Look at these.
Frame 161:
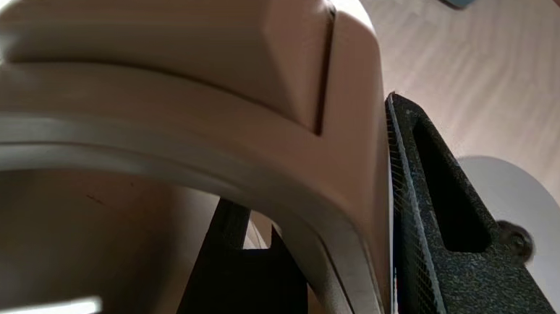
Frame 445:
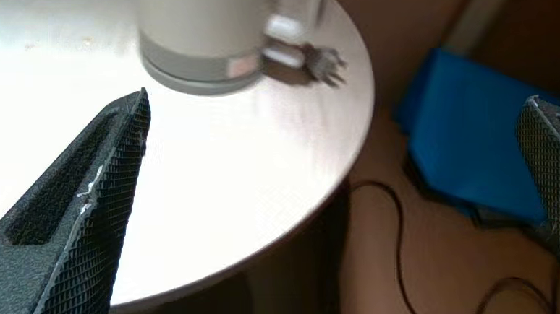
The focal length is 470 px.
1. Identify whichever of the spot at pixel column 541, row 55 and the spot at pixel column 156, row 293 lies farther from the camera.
spot at pixel column 541, row 55
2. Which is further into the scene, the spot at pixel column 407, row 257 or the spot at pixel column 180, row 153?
spot at pixel column 407, row 257
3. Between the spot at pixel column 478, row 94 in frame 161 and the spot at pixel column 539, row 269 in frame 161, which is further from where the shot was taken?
spot at pixel column 478, row 94 in frame 161
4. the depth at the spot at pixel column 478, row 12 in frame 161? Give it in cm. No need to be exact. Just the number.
43
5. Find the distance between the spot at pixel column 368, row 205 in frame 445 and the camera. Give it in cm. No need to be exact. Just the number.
79
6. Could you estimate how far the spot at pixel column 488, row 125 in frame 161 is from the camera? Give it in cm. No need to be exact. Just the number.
39
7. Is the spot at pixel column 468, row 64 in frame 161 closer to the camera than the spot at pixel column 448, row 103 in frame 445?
yes
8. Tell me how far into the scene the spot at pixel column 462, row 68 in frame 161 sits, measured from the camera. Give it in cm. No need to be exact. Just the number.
40
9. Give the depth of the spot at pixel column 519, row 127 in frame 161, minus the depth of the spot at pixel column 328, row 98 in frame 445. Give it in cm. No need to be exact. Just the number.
-8
